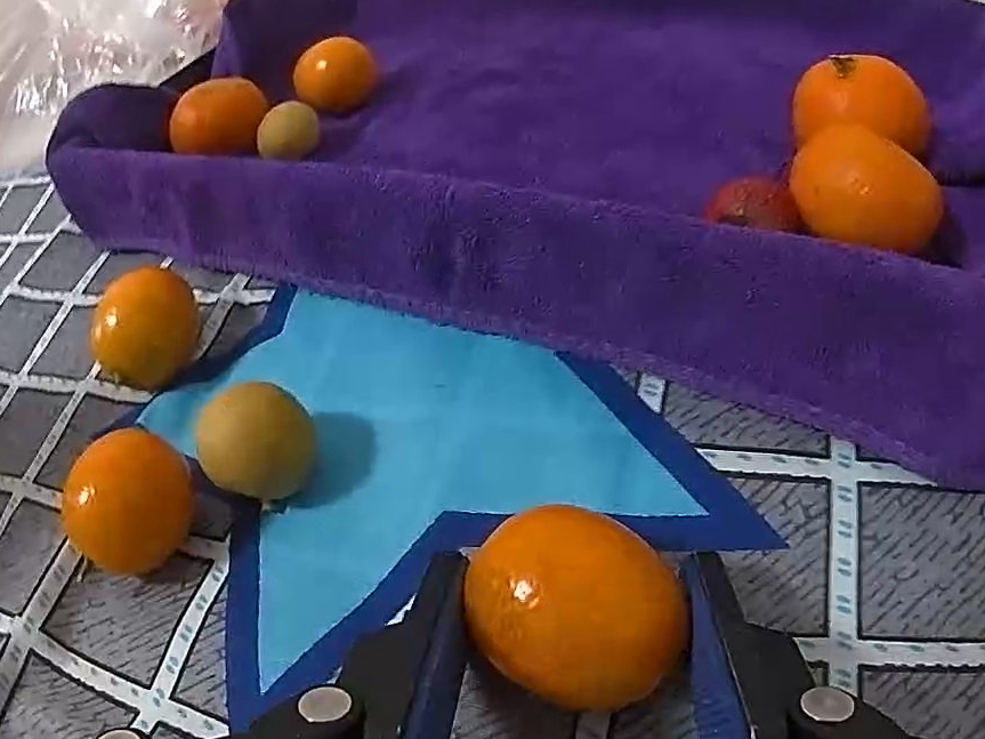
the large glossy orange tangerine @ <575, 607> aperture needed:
1.4 inches.
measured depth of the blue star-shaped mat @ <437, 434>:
6.1 inches.
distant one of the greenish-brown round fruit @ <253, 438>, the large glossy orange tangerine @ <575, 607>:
The greenish-brown round fruit.
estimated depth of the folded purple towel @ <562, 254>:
5.8 inches.
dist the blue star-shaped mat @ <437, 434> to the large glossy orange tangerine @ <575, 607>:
2.6 inches.
